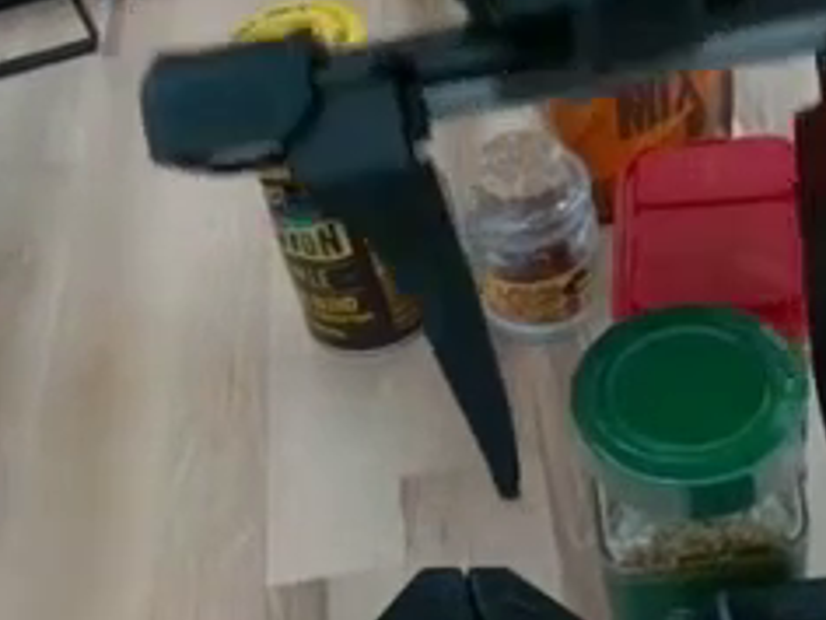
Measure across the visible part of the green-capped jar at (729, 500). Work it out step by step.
Actual size: about 3.9 cm
Edge pixels: (600, 500), (803, 500)
Size in pixels = 803 - 600 = 203 px
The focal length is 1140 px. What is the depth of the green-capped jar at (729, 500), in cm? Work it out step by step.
Depth = focal length * actual size / size in pixels = 1140 * 3.9 / 203 = 21.9 cm
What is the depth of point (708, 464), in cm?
20.8
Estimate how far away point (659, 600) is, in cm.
23.5
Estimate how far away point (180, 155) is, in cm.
20.7
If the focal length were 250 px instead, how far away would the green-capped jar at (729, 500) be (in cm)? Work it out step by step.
Depth = focal length * actual size / size in pixels = 250 * 3.9 / 203 = 4.8 cm
